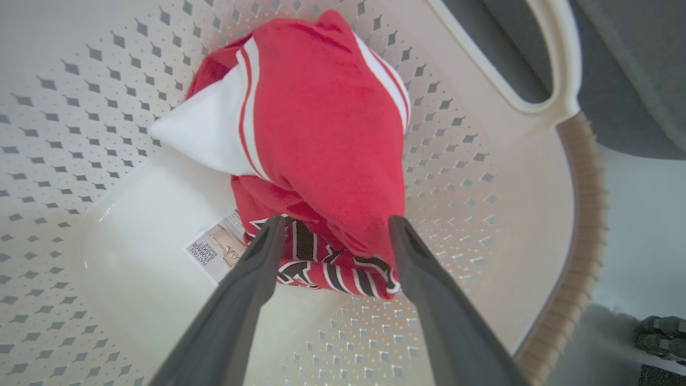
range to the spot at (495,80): 4.8 inches.
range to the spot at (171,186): 8.8 inches.
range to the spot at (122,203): 8.4 inches.
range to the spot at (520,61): 10.0 inches.
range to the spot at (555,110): 4.3 inches.
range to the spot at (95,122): 6.5 inches.
